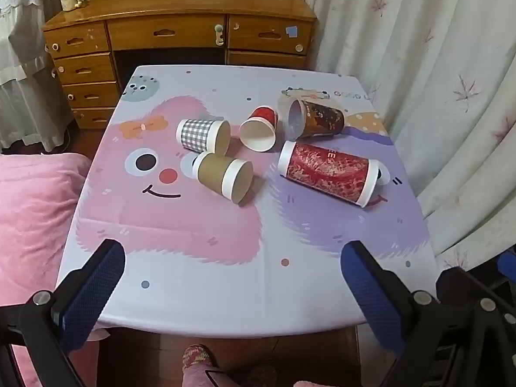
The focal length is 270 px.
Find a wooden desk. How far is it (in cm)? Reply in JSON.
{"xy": [179, 21], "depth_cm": 119.1}
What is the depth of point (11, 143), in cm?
159.1
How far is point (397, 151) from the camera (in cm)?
65.9
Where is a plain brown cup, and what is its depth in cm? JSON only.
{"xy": [225, 176], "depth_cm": 49.4}
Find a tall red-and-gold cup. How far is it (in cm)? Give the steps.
Position in the image: (329, 173)
Endpoints: (320, 190), (335, 151)
Size in the image = √((335 − 320)² + (190 − 151)²) = 42 px
True size ≈ 8.4 cm
Depth = focal length × true size / size in the image = 270 × 8.4 / 42 = 54.0 cm
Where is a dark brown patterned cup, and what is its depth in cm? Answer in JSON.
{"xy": [314, 118], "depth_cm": 59.5}
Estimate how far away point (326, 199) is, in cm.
54.6
